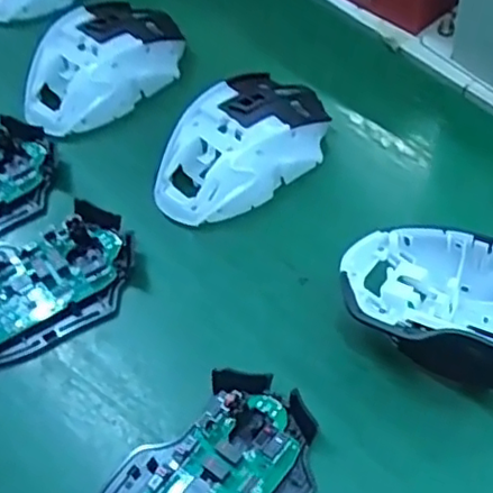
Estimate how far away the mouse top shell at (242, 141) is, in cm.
40.0
